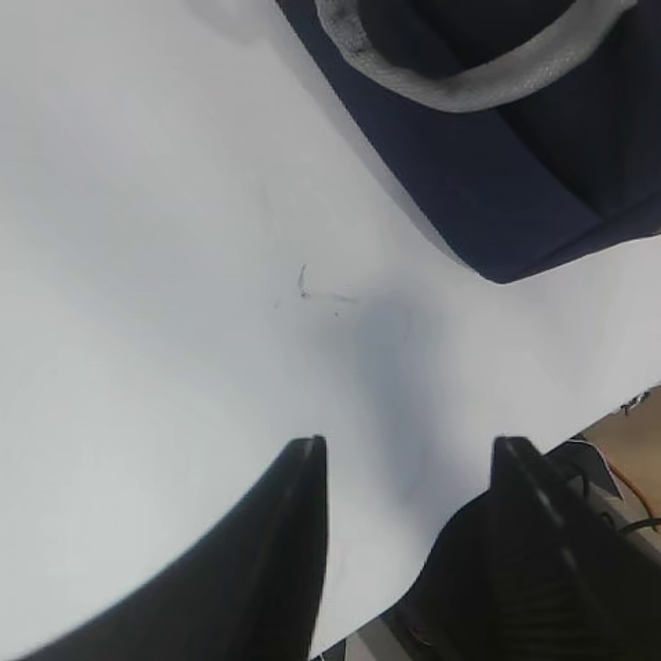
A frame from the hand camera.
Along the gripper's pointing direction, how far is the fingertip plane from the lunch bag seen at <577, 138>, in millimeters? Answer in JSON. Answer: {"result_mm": 155}
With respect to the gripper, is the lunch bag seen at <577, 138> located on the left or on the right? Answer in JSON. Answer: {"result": "right"}
